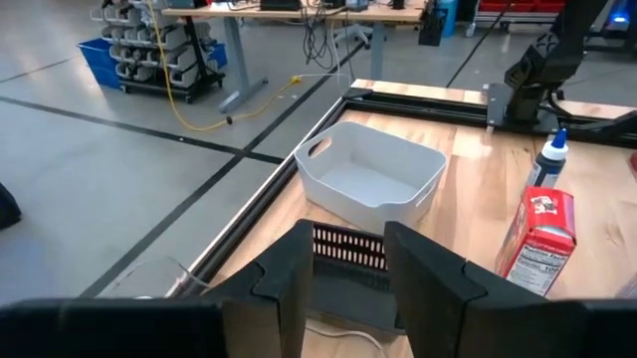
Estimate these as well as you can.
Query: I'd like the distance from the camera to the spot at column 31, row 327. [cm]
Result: 3.5 centimeters
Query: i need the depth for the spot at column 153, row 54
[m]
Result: 2.701 meters
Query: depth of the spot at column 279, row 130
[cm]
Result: 242.0 centimeters
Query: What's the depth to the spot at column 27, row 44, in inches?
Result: 170.9 inches
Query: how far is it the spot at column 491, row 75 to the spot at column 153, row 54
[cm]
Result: 298.9 centimeters
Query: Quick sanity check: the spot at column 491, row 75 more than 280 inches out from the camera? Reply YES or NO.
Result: NO
